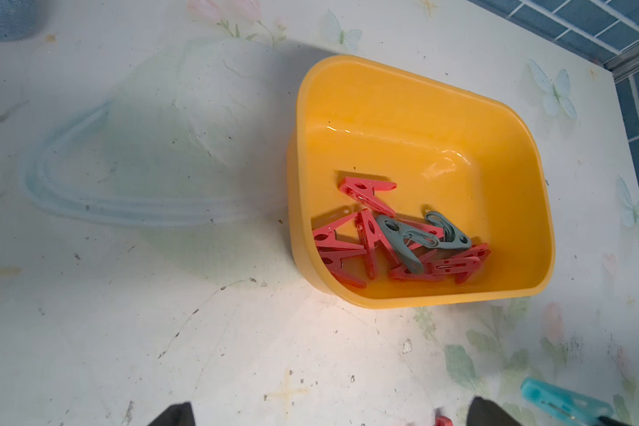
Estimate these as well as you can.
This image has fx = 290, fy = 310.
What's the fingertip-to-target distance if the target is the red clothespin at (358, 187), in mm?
190 millimetres
